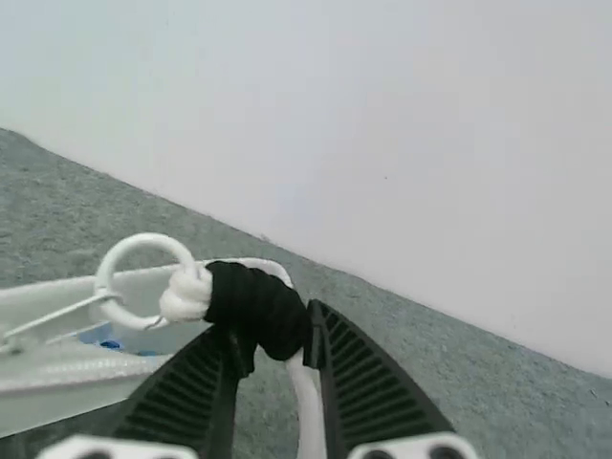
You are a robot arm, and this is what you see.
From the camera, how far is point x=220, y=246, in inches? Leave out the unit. 17.7
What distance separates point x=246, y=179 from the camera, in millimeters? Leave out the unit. 463
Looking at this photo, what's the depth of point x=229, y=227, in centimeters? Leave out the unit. 48.2
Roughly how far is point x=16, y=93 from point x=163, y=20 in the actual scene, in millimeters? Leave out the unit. 180
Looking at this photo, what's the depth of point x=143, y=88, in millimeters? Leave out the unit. 429
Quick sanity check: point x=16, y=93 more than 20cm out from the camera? yes
